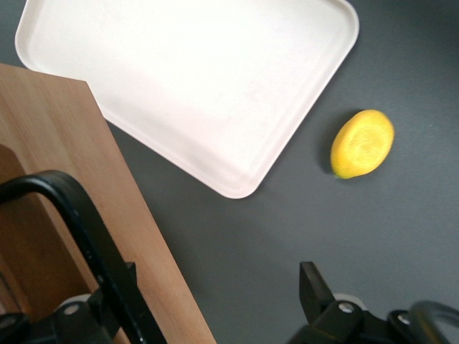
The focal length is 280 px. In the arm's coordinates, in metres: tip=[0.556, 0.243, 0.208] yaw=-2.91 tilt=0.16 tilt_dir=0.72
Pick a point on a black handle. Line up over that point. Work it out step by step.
Black handle: at (79, 216)
Going straight down, the gripper lands at: (249, 178)
Offset right in the picture ≈ -0.040 m
Offset up in the picture ≈ 0.047 m (as if seen from straight overhead; perspective puts the point's pixel below the landing spot)
Picture right, in the arm's axes = (cos(yaw), sin(yaw)) = (cos(-2.91), sin(-2.91)) = (-0.973, -0.230)
Picture up, in the arm's axes = (-sin(yaw), cos(yaw)) = (0.230, -0.973)
Move = offset right · picture right + offset up · picture up = -0.040 · (-0.973, -0.230) + 0.047 · (0.230, -0.973) = (0.050, -0.037) m
Goal = tip + move = (0.556, 0.243) + (0.050, -0.037) = (0.606, 0.206) m
Distance to move = √(0.050² + (-0.037)²) = 0.062 m
Lined up before moving (within 0.02 m)? 0.062 ≥ 0.02, so no
